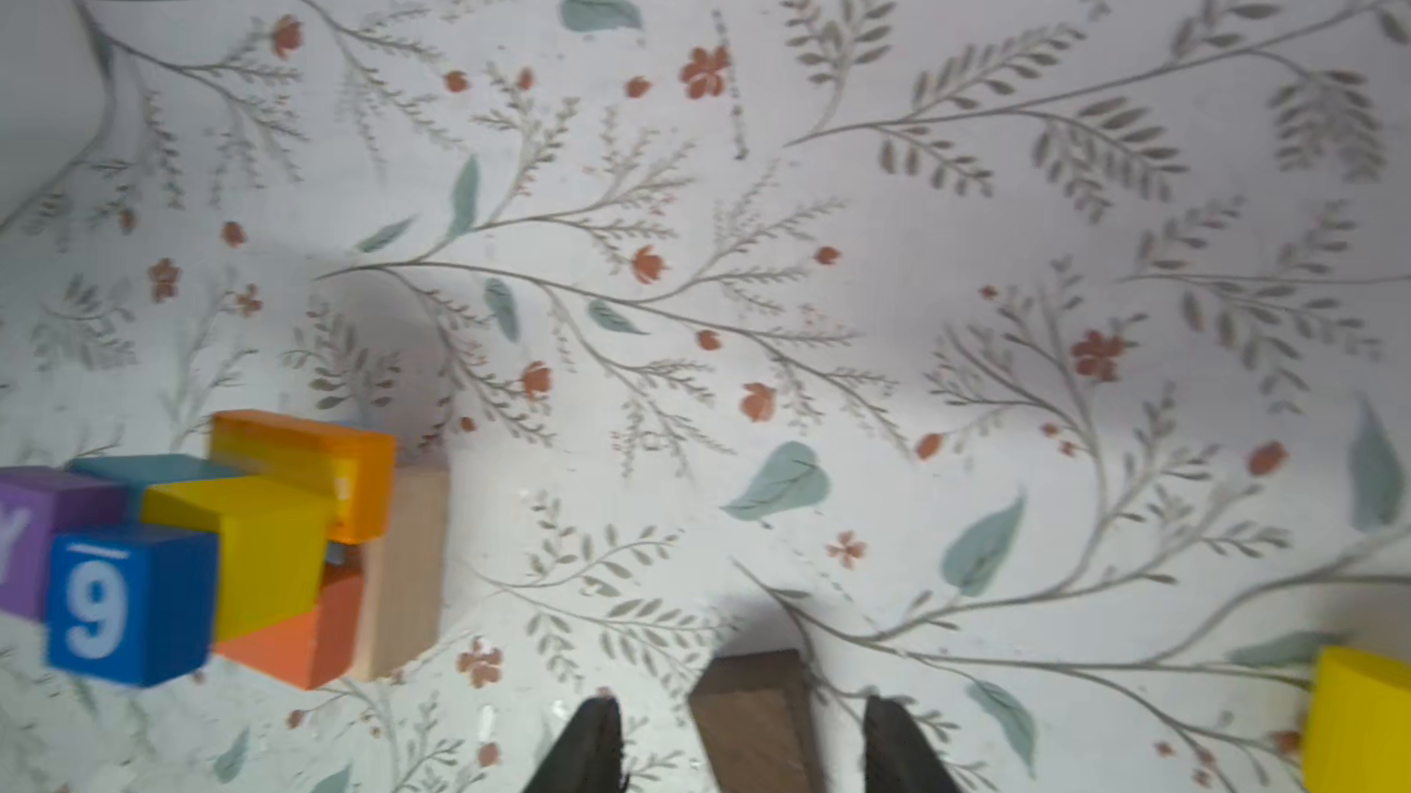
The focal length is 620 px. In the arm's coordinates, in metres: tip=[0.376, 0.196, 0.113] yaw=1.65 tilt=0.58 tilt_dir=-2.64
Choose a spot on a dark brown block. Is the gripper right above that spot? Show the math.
Dark brown block: at (751, 695)
Where the gripper would land: (818, 577)
Error right in the image ≈ -0.015 m
Error up in the image ≈ -0.025 m
Image right, in the arm's axes = (cos(yaw), sin(yaw)) = (cos(1.65), sin(1.65)) = (-0.079, 0.997)
Image up, in the arm's axes = (-sin(yaw), cos(yaw)) = (-0.997, -0.079)
Move = error right × image right + error up × image up = -0.015 × (-0.079, 0.997) + (-0.025) × (-0.997, -0.079) = (0.026, -0.013) m
New position = tip + move = (0.376, 0.196) + (0.026, -0.013) = (0.402, 0.183) m
Length of the move = √(0.026² + (-0.013)²) = 0.029 m
Lined up (within 0.02 m)? 0.029 ≥ 0.02, so no
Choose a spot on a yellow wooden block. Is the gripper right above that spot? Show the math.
Yellow wooden block: at (332, 461)
Where the gripper would land: (818, 577)
Error right in the image ≈ -0.134 m
Error up in the image ≈ 0.034 m
Image right, in the arm's axes = (cos(yaw), sin(yaw)) = (cos(1.65), sin(1.65)) = (-0.079, 0.997)
Image up, in the arm's axes = (-sin(yaw), cos(yaw)) = (-0.997, -0.079)
Move = error right × image right + error up × image up = -0.134 × (-0.079, 0.997) + 0.034 × (-0.997, -0.079) = (-0.023, -0.136) m
New position = tip + move = (0.376, 0.196) + (-0.023, -0.136) = (0.353, 0.060) m
Length of the move = √((-0.023)² + (-0.136)²) = 0.138 m
Lined up (within 0.02 m)? 0.138 ≥ 0.02, so no
